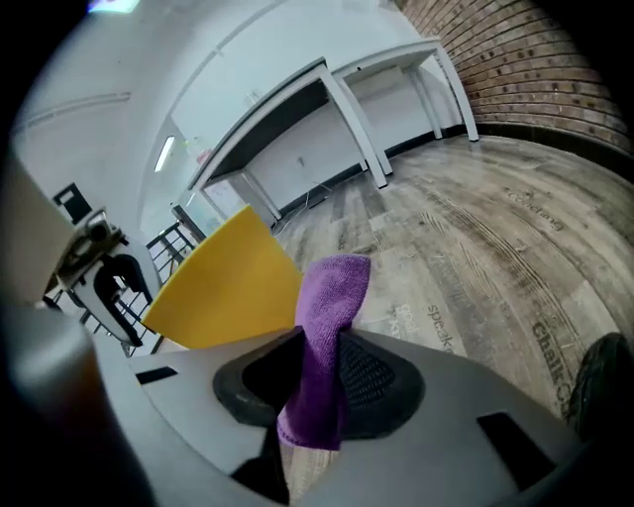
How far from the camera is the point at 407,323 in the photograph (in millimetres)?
238

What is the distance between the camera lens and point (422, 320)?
0.739 ft

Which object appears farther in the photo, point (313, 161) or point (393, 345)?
point (313, 161)

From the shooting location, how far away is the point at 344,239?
0.582m

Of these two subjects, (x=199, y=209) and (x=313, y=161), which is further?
(x=199, y=209)

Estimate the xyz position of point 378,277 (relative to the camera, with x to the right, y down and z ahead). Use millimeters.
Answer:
(145, 57, 355)

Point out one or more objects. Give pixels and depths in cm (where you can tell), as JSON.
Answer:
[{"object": "bin", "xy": [224, 288]}, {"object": "purple cloth", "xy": [332, 298], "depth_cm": 10.7}]

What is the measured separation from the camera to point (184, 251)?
7.004ft

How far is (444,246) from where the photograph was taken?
301 millimetres

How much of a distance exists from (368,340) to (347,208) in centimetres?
81.3

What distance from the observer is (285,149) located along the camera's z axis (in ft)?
4.256

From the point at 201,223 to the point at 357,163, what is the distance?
2.983 metres

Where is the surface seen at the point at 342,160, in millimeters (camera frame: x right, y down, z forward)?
(215, -929, 1329)

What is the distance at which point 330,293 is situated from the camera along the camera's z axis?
0.357ft

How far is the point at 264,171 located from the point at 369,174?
110.0 centimetres

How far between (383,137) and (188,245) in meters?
3.146

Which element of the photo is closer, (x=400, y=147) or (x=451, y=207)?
(x=451, y=207)

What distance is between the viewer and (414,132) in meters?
1.037
